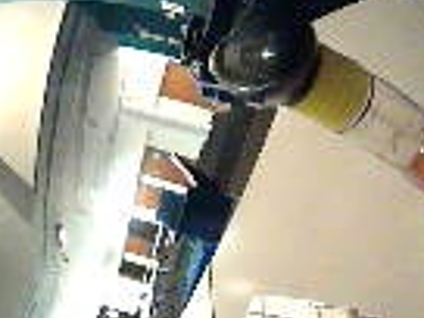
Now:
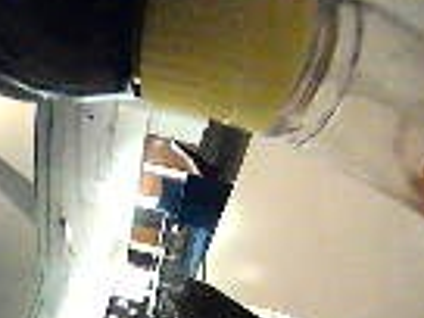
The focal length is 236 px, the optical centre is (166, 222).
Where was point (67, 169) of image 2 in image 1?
[66, 176]
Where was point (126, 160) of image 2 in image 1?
[124, 171]
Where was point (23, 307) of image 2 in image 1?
[15, 311]
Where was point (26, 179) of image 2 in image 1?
[26, 183]
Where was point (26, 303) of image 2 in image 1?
[18, 308]
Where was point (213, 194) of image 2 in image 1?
[214, 207]
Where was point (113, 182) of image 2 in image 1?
[111, 192]
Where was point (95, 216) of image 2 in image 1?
[90, 225]
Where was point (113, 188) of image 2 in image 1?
[110, 198]
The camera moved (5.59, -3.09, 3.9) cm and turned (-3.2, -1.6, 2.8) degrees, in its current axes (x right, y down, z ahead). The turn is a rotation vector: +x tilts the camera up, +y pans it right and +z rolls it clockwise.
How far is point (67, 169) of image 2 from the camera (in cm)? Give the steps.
In image 1: (66, 176)
Lens distortion: too large to triangulate
Depth by eye ≈ 436.5 cm
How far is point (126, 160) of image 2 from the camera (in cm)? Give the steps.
In image 1: (124, 171)
Lens distortion: small
Without the rotation = (124, 171) rotated by (3.2, 1.6, -2.8) degrees = (127, 159)
Shift in x = 127 − 126 = 1 px, too small to triangulate
Depth by eye ≈ 574.8 cm
